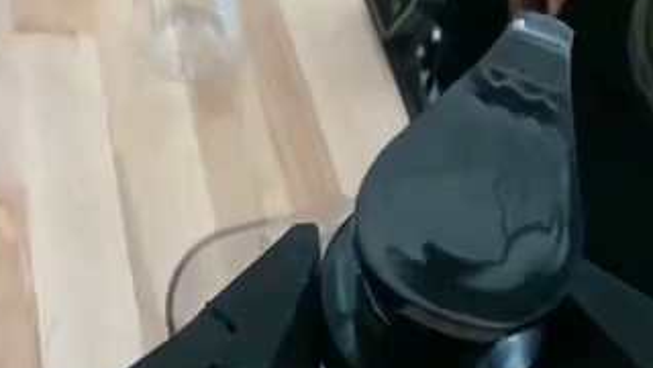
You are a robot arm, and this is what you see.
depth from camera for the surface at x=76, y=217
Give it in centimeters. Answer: 36.3 centimeters
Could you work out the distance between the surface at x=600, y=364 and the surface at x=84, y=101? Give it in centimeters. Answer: 37.1 centimeters
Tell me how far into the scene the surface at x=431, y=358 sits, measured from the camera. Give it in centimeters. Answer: 7.9 centimeters
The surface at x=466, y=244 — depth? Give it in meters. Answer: 0.072 meters
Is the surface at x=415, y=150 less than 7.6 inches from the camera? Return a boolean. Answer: true
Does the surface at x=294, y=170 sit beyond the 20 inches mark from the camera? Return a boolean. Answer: false
